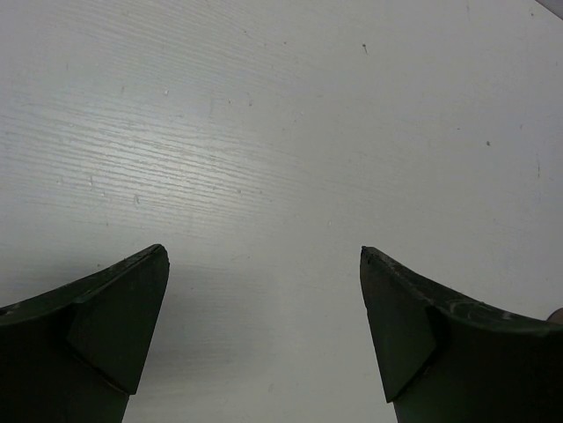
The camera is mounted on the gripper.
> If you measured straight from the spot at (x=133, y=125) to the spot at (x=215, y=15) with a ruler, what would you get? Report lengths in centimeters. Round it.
It's about 11 cm.
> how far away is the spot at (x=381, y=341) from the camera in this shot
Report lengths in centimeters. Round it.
Roughly 12 cm from the viewpoint.
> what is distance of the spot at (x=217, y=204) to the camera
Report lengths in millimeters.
The camera is 275 mm from the spot at (x=217, y=204).
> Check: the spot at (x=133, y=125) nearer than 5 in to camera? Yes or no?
No
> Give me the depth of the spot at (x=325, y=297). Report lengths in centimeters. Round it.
Maybe 32 cm.
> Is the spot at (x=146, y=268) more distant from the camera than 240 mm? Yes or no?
No
